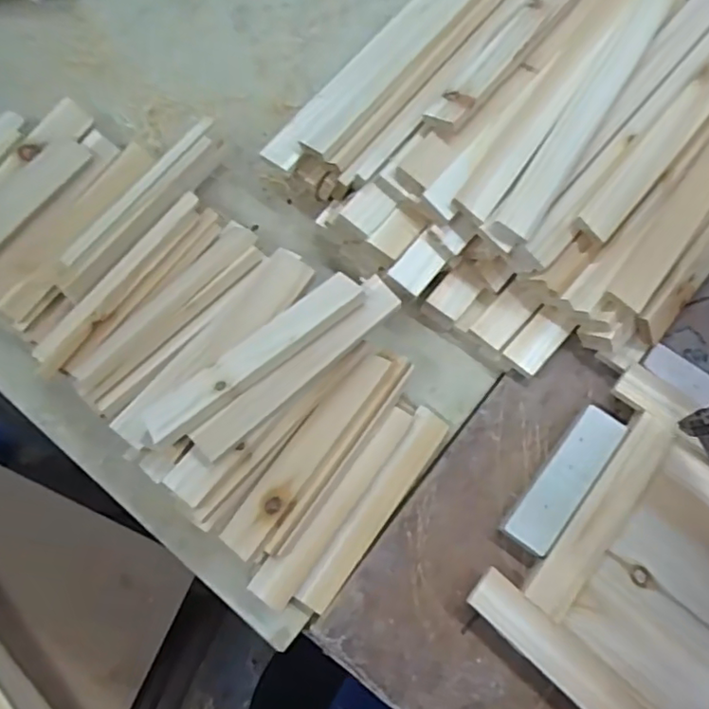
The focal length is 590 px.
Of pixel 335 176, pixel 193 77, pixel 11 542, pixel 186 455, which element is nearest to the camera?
pixel 186 455

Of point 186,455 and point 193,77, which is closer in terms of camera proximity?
point 186,455

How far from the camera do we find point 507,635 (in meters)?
0.375

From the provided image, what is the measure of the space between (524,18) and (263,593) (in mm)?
470

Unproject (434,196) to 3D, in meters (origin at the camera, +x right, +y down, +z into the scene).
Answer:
(0.057, -0.113, 0.426)

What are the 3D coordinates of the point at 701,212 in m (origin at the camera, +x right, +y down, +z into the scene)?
(0.258, -0.105, 0.441)

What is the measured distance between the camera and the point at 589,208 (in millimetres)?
433

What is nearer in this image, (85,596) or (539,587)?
(539,587)

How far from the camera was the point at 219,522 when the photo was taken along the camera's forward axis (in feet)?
1.241

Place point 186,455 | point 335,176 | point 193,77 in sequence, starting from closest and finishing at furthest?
point 186,455 → point 335,176 → point 193,77

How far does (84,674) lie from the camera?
646mm

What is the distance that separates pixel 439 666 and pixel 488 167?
345 mm

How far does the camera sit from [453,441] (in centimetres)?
43.2

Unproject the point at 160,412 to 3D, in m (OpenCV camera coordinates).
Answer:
(-0.119, 0.036, 0.364)

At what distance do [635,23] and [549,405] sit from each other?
0.315 metres

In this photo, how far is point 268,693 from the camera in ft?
1.785

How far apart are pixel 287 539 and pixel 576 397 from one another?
23.4 cm

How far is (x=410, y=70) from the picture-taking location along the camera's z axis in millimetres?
479

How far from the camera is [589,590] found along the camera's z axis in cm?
38.5

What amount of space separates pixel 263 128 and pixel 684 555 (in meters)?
0.459

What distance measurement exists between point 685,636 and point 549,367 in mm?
196

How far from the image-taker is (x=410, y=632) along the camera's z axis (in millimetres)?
386

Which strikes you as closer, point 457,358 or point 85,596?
point 457,358
